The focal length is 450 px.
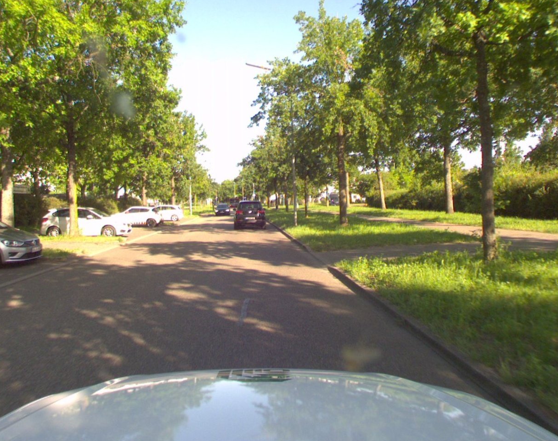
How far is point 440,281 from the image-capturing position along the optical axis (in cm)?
679

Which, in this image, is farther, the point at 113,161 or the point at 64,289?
the point at 113,161

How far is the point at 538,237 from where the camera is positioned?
13229 mm

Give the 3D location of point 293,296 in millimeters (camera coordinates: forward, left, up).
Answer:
(7323, -193, -1202)

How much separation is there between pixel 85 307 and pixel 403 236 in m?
10.3

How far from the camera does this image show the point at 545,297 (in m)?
5.81

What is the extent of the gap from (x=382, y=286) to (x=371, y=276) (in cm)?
97

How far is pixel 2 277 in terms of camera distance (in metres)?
9.78

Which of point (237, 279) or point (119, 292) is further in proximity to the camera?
point (237, 279)

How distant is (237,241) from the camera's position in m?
16.8

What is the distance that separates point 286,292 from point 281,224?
18.1m

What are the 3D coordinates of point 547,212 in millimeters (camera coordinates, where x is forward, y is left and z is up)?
(22828, -12976, 458)

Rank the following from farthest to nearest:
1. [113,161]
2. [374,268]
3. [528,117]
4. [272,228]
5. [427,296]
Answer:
[113,161], [272,228], [528,117], [374,268], [427,296]

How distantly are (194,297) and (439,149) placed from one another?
84.2 ft

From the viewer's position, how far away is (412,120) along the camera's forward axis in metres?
19.2

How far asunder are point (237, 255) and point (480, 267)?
22.0 ft

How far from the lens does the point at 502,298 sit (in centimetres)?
573

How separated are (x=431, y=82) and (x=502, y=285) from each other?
3789 millimetres

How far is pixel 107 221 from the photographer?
21.0 meters

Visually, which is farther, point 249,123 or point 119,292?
point 249,123

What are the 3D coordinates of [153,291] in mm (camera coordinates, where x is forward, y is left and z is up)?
(7705, 2231, -1219)

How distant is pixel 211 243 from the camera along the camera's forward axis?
52.9 feet

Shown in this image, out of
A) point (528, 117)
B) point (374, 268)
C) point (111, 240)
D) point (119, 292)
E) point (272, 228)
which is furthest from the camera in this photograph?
point (272, 228)
